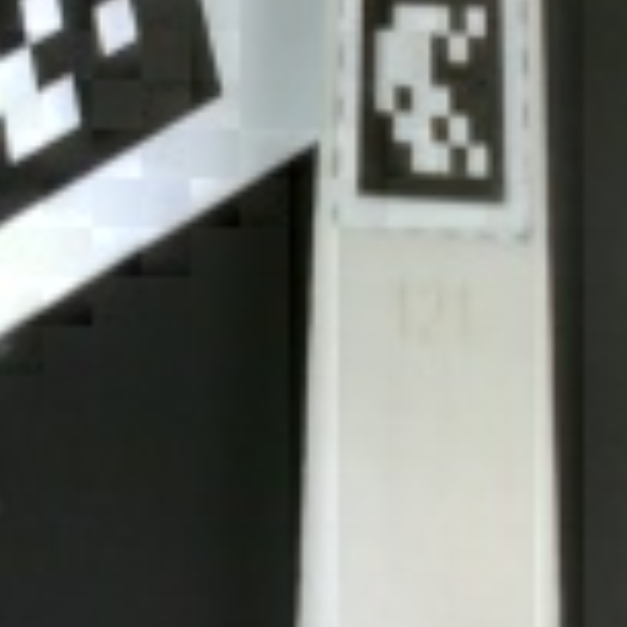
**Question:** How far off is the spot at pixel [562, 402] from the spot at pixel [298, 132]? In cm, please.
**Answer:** Around 5.1cm.

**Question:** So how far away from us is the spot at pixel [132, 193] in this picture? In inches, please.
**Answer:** Around 6.4in.

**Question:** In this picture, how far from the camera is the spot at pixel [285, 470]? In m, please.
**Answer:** Around 0.152m.

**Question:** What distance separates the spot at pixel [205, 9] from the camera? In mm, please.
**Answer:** Around 173mm.

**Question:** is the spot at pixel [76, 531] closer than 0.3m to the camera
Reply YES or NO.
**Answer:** YES.

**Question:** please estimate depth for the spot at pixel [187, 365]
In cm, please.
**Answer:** Around 15.6cm.

